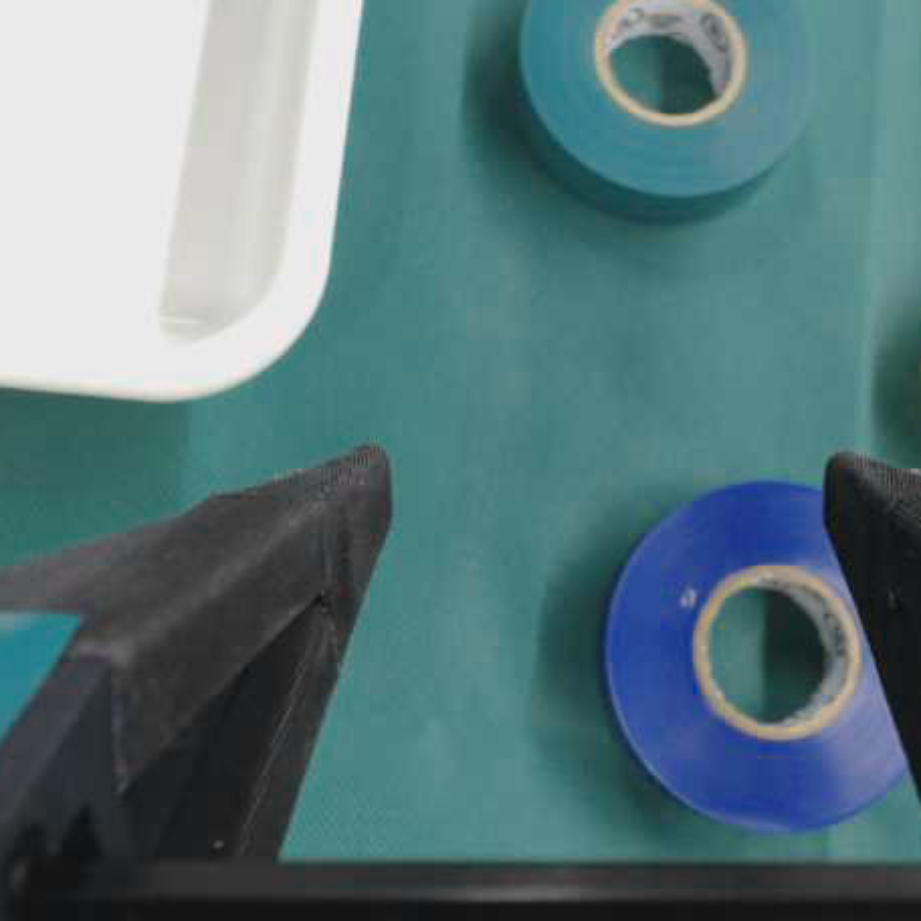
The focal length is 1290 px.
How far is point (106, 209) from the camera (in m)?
0.297
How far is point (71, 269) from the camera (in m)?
0.293
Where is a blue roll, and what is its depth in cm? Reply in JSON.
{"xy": [804, 770], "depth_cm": 27.1}
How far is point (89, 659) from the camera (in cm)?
9.3
